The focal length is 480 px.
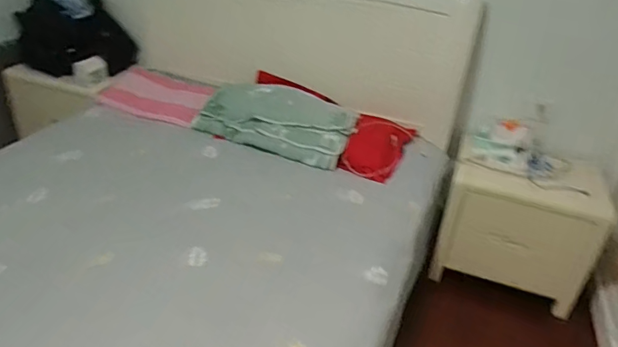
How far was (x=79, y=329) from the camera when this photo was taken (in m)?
1.416

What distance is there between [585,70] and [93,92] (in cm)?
204.8

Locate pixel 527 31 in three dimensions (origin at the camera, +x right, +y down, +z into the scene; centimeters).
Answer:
(94.6, -61.3, 206.7)

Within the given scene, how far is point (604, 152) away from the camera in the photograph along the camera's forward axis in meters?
2.020

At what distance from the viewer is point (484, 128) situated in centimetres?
207.6

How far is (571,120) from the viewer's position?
6.781 ft

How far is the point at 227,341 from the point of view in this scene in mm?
1357

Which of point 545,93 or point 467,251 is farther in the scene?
point 545,93

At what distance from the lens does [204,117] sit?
1883 millimetres

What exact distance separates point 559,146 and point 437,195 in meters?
0.695

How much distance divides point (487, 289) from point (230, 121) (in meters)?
1.274

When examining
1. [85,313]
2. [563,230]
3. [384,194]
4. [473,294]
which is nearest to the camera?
[85,313]

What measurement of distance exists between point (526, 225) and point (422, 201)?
485 mm

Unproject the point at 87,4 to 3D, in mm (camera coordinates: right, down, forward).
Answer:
(-902, -686, 1947)

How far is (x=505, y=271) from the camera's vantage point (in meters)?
1.855

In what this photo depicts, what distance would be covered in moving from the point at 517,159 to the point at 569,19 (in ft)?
2.167

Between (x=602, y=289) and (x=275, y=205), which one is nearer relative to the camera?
(x=275, y=205)

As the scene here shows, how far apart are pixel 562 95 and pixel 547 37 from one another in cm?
25.3

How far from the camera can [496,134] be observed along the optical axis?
201.8cm

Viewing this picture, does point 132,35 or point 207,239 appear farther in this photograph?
point 132,35

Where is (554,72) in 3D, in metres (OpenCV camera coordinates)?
(1.057, -0.435, 2.058)

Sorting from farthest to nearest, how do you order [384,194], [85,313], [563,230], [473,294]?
[473,294], [563,230], [384,194], [85,313]

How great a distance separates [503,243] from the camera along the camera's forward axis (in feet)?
6.021
